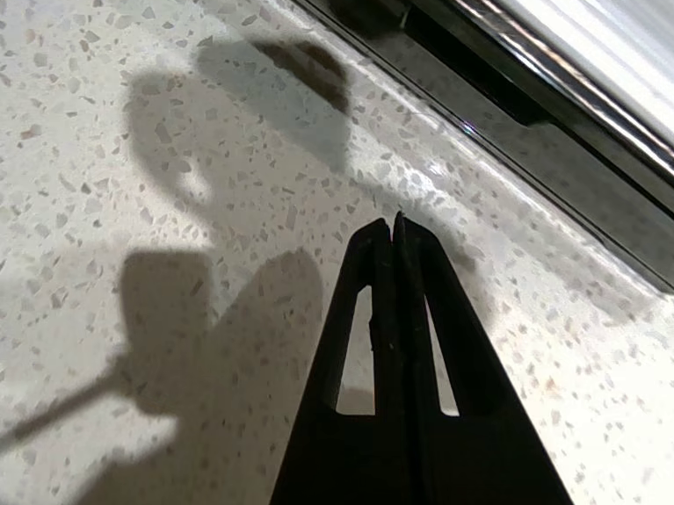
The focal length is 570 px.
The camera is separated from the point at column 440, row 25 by 13.9 centimetres.
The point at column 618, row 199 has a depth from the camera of 16.0 centimetres.
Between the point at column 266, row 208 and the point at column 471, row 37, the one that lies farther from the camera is the point at column 266, row 208.
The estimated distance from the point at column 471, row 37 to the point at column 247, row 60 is 8.0 centimetres.
